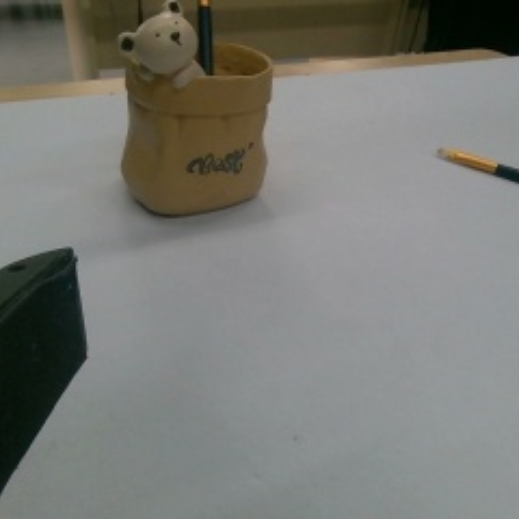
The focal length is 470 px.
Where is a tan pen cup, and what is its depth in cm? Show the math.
Pixel: (193, 152)
Edges: (130, 126), (262, 133)
Size in the image = sqrt((262 - 130)**2 + (133 - 126)**2) = 132 px
Real size ~ 7.0 cm
Distance = focal length * real size / size in the image = 470 * 7.0 / 132 = 24.9 cm
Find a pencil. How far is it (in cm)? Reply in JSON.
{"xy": [483, 165], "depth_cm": 34.0}
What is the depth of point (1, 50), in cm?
263.5
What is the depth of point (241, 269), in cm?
23.7
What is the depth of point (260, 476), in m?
0.15
